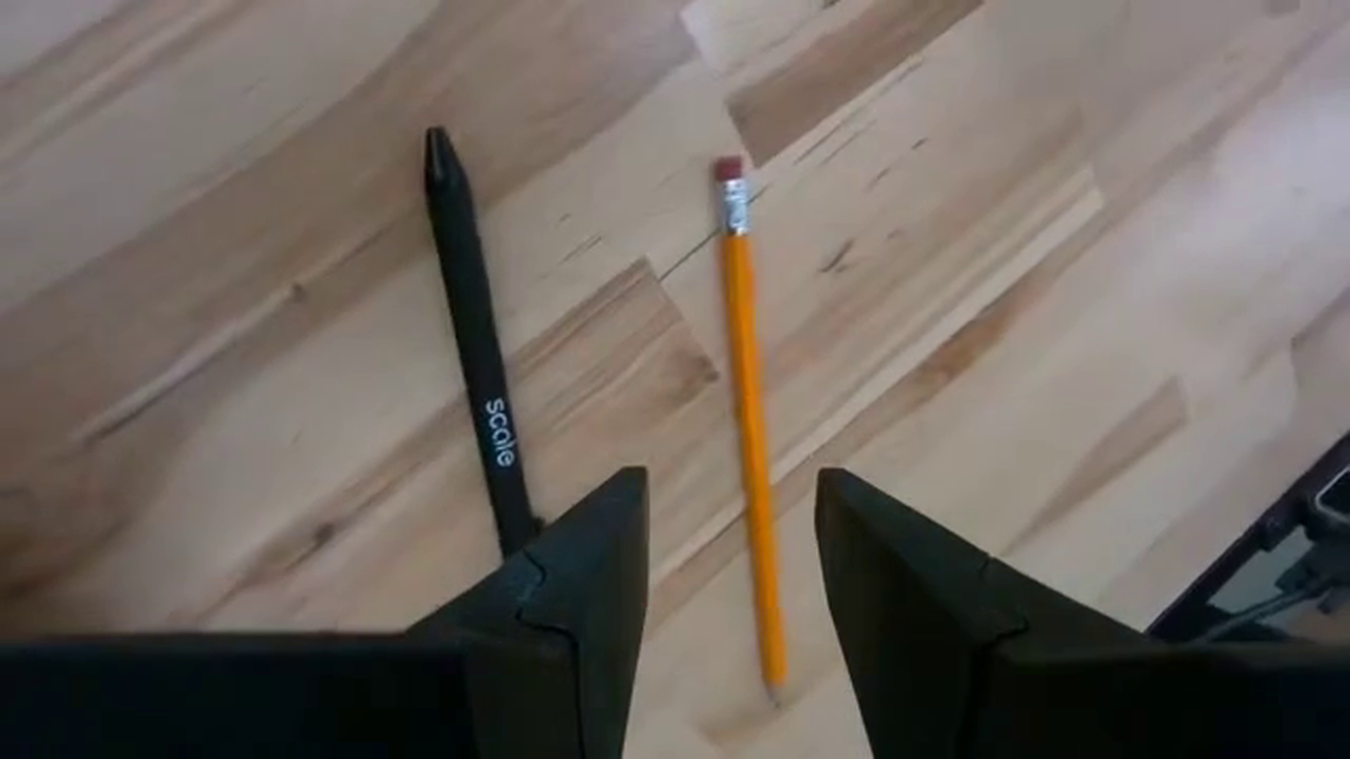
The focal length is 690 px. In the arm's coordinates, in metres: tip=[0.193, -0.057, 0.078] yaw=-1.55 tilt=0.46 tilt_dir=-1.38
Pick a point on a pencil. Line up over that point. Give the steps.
Pencil: at (749, 422)
Spot straight below the gripper: (582, 382)
Error right in the image ≈ 0.051 m
Error up in the image ≈ -0.018 m
Image right, in the arm's axes = (cos(yaw), sin(yaw)) = (cos(-1.55), sin(-1.55)) = (0.021, -1.000)
Image up, in the arm's axes = (-sin(yaw), cos(yaw)) = (1.000, 0.021)
Move = error right × image right + error up × image up = 0.051 × (0.021, -1.000) + (-0.018) × (1.000, 0.021) = (-0.017, -0.051) m
Goal = tip + move = (0.193, -0.057) + (-0.017, -0.051) = (0.176, -0.108) m
Distance to move = √((-0.017)² + (-0.051)²) = 0.054 m
Already lined up (within 0.02 m)? 0.054 ≥ 0.02, so no
